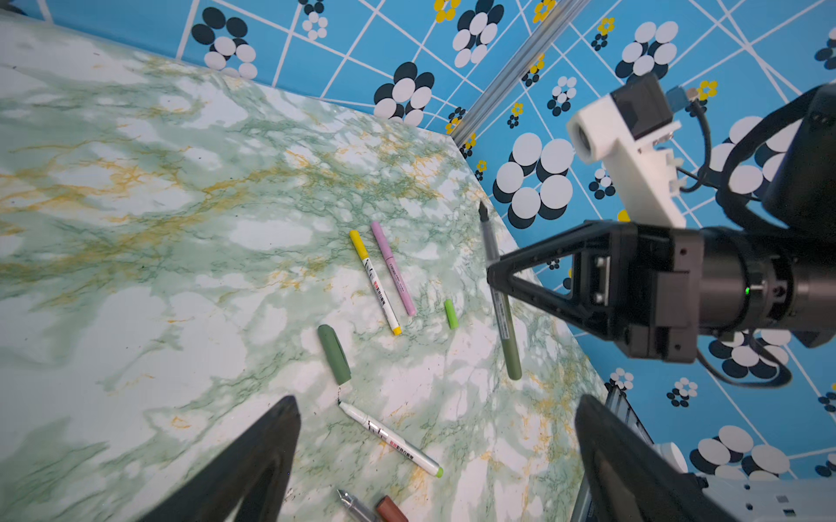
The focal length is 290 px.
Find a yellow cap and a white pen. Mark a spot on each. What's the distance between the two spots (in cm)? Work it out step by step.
Yellow cap: pixel (352, 234), depth ≈ 38.8 cm
White pen: pixel (390, 437), depth ≈ 28.5 cm
Gap in the image plane ≈ 19.9 cm
Depth gap = 38.8 - 28.5 = 10.3 cm
Distance = √(gap in the image plane² + depth gap²) = √(19.9² + 10.3²) = 22.4 cm
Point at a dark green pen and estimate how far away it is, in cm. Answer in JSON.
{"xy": [503, 316], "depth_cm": 20.8}
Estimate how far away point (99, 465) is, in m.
0.178
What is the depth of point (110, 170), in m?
0.257
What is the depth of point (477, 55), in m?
0.669
